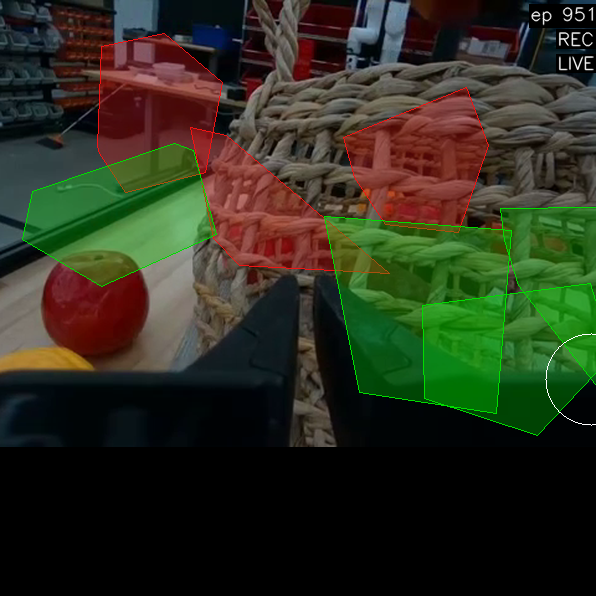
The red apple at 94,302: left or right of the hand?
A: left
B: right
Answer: A: left
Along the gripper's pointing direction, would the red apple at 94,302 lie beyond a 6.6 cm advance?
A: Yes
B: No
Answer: A: Yes
